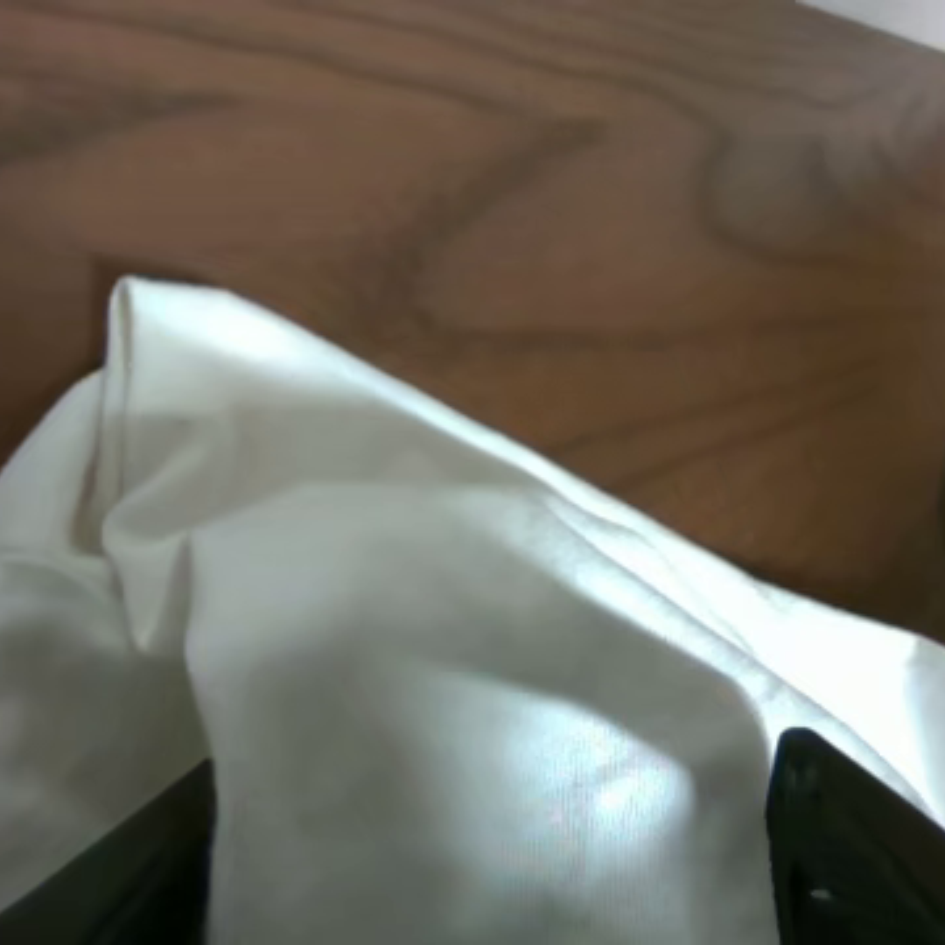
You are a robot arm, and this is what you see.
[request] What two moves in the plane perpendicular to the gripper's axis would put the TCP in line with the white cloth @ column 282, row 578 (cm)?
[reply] Left 2.4 centimeters and up 2.0 centimeters.
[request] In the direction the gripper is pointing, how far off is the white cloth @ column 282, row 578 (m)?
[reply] About 0.009 meters.
